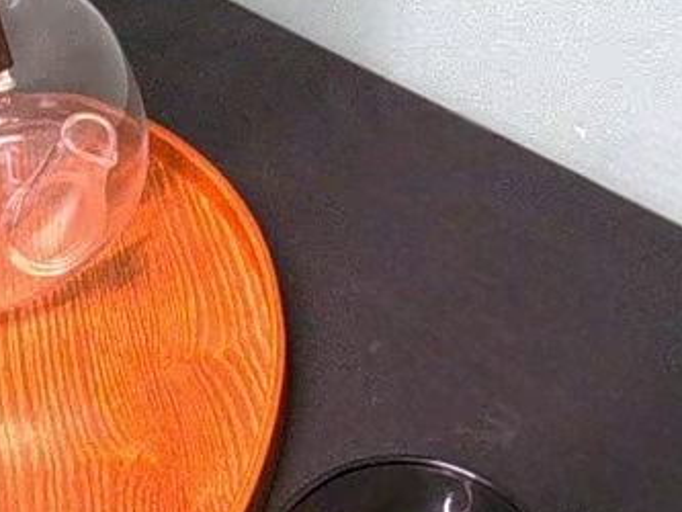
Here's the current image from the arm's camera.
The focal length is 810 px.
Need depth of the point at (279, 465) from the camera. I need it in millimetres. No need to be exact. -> 242 mm.
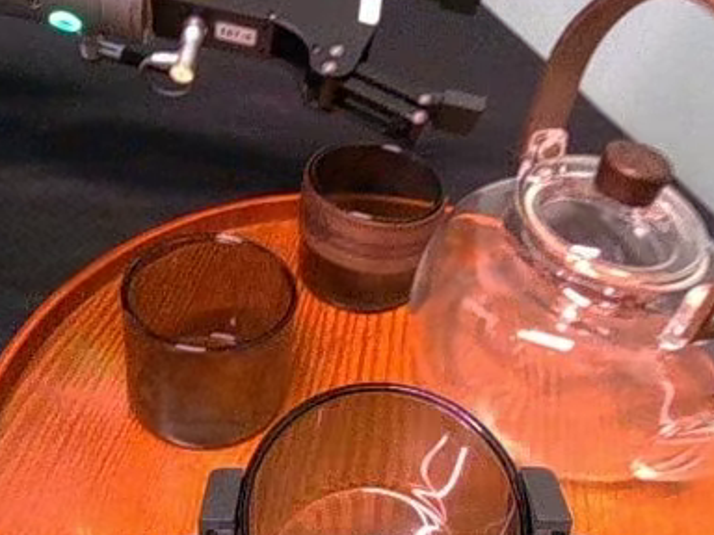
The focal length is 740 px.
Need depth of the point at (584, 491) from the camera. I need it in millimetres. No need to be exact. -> 304 mm.
